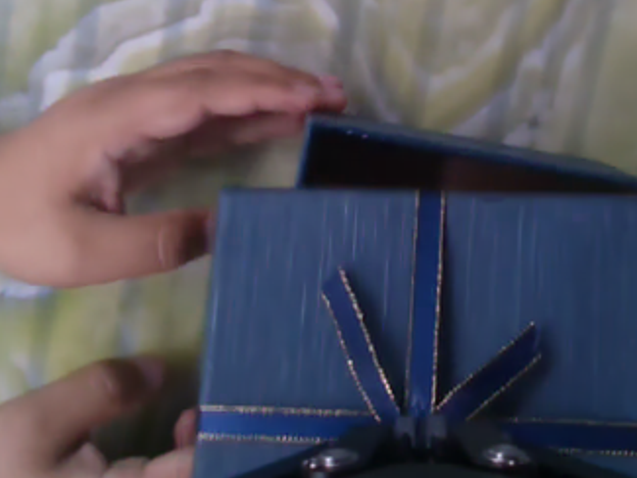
Query: Looking at this photo, what's the depth of point [530, 91] (centimeters)?
Result: About 41.2 cm.
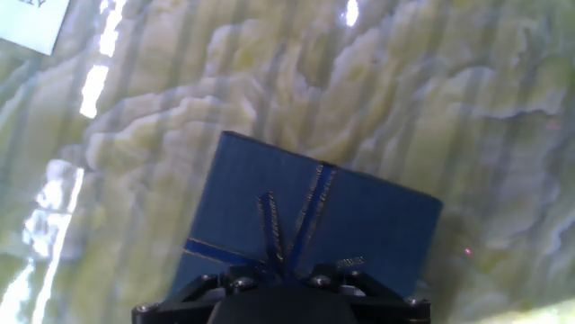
Query: Looking at this photo, what's the depth of point [203, 87] (centimeters)?
Result: About 33.6 cm.
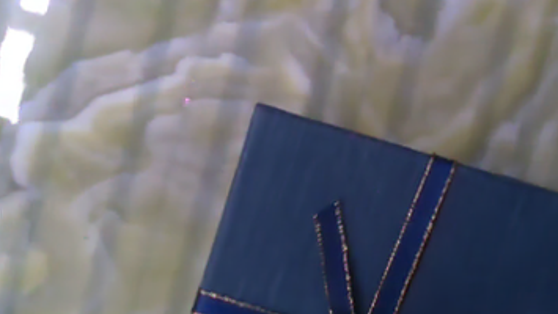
Query: Looking at this photo, what's the depth of point [253, 149] (centimeters)?
Result: About 26.3 cm.
